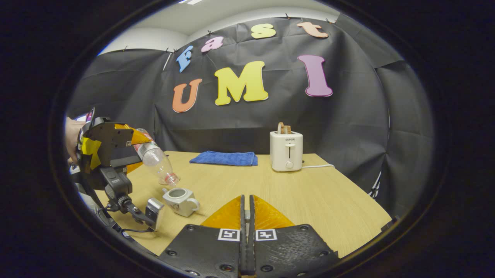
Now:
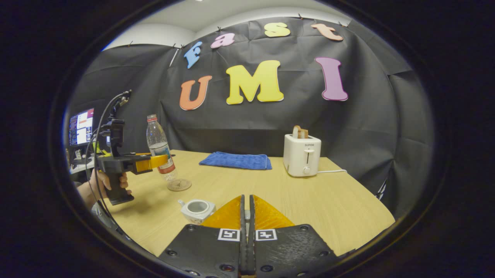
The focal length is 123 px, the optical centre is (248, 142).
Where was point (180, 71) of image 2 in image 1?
[172, 75]
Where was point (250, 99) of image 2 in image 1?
[236, 99]
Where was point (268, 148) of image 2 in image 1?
[256, 146]
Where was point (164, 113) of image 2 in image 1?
[158, 116]
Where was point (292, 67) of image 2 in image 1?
[276, 67]
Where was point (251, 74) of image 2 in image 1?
[237, 75]
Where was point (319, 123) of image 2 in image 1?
[304, 119]
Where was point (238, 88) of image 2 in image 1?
[226, 89]
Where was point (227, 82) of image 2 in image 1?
[215, 84]
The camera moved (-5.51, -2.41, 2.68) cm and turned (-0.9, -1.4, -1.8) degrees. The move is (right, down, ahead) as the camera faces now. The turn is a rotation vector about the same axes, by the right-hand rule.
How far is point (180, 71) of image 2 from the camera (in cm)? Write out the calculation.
Same point in image 1: (172, 75)
Lens distortion: too large to triangulate
Depth by eye ≈ 90.3 cm
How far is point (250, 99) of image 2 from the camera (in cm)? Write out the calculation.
Same point in image 1: (236, 99)
Lens distortion: too large to triangulate
Depth by eye ≈ 69.6 cm
